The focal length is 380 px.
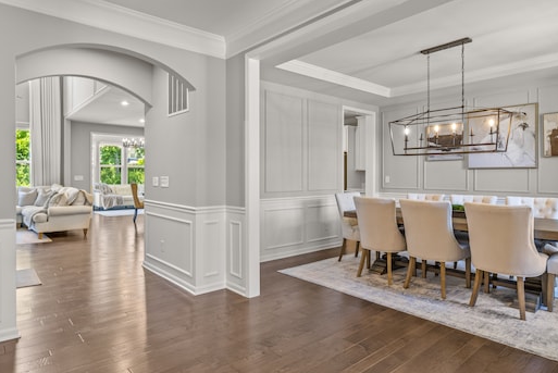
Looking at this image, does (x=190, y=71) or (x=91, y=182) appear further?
(x=91, y=182)

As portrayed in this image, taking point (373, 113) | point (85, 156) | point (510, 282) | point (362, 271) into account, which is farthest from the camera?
point (85, 156)

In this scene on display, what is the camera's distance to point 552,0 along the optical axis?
3.02 meters

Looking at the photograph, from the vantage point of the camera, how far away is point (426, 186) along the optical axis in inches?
242

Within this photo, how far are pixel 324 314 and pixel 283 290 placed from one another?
741mm

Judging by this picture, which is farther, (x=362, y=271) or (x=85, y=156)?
(x=85, y=156)

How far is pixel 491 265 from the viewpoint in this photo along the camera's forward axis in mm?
3183

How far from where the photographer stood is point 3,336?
2708 millimetres

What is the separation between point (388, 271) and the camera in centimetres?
398

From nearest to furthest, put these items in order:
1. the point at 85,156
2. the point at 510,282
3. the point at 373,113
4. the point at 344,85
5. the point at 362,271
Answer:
1. the point at 510,282
2. the point at 362,271
3. the point at 344,85
4. the point at 373,113
5. the point at 85,156

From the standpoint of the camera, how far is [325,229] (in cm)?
598

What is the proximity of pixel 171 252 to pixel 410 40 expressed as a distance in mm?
3441

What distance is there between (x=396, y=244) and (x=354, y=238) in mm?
964

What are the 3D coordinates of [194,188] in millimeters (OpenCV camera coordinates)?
(-856, 21, 3847)

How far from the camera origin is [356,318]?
3147 millimetres

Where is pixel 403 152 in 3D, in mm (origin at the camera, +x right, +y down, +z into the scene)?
(2111, -575, 6451)

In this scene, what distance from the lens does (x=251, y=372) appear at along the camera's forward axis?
7.54 feet

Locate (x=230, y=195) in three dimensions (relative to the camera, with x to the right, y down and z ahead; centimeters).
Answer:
(-51, 9, 396)

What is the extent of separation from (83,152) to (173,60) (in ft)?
30.2

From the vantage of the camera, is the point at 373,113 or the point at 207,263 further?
the point at 373,113

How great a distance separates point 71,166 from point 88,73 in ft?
27.6

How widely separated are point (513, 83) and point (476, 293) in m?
3.16

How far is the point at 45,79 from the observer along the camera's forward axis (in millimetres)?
10412
